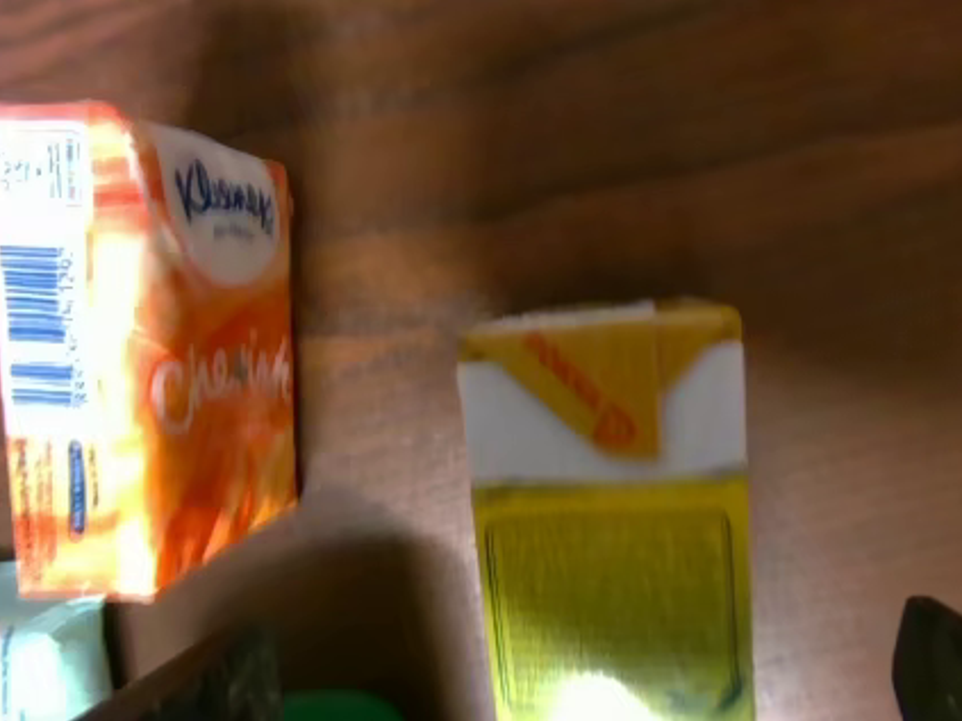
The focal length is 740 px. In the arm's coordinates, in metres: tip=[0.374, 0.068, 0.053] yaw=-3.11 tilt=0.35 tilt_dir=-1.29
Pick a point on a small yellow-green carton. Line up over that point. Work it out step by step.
Small yellow-green carton: pixel (610, 565)
Spot straight below the gripper: (571, 650)
Gap right in the image ~ 0.005 m
Gap up in the image ~ 0.013 m
Image right, in the arm's axes = (cos(yaw), sin(yaw)) = (cos(-3.11), sin(-3.11)) = (-1.000, -0.032)
Image up, in the arm's axes = (-sin(yaw), cos(yaw)) = (0.032, -1.000)
Move = gap right * image right + gap up * image up = 0.005 * (-1.000, -0.032) + 0.013 * (0.032, -1.000) = (-0.005, -0.013) m
Target = tip + move = (0.374, 0.068) + (-0.005, -0.013) = (0.369, 0.055) m
Length of the move = sqrt((-0.005)**2 + (-0.013)**2) = 0.014 m
Already lined up (within 0.02 m)? 0.014 < 0.02, so yes
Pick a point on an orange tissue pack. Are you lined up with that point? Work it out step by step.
Orange tissue pack: pixel (144, 340)
Spot straight below the gripper: (571, 650)
Gap right in the image ~ -0.065 m
Gap up in the image ~ 0.043 m
Image right, in the arm's axes = (cos(yaw), sin(yaw)) = (cos(-3.11), sin(-3.11)) = (-1.000, -0.032)
Image up, in the arm's axes = (-sin(yaw), cos(yaw)) = (0.032, -1.000)
Move = gap right * image right + gap up * image up = -0.065 * (-1.000, -0.032) + 0.043 * (0.032, -1.000) = (0.066, -0.041) m
Target = tip + move = (0.374, 0.068) + (0.066, -0.041) = (0.440, 0.027) m
Length of the move = sqrt(0.066**2 + (-0.041)**2) = 0.078 m
Lined up (within 0.02 m)? 0.078 >= 0.02, so no
